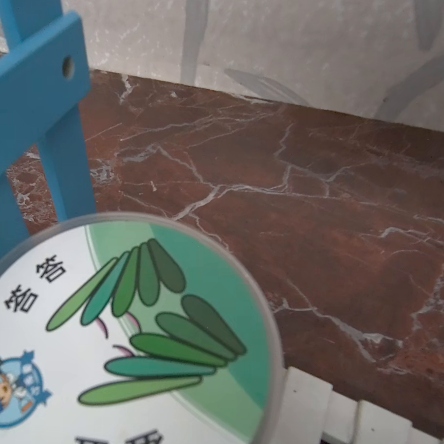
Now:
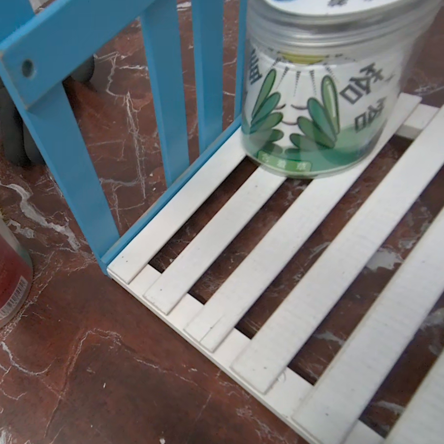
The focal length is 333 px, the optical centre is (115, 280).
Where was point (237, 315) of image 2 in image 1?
out of view
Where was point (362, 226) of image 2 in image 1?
out of view
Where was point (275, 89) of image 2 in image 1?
out of view
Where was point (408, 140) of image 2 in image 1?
hidden
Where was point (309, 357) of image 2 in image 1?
out of view
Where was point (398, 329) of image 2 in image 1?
out of view
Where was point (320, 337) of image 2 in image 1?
out of view
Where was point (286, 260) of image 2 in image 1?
out of view
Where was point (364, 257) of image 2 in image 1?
out of view
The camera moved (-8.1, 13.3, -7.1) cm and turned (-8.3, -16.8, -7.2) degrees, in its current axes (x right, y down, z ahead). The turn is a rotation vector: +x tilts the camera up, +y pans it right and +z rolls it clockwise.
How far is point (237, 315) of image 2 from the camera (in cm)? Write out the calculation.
Same point in image 1: out of view, so can't triangulate
Estimated depth ≈ 17.9 cm
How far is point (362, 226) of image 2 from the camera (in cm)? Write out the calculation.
Same point in image 1: out of view, so can't triangulate
Estimated depth ≈ 18.5 cm
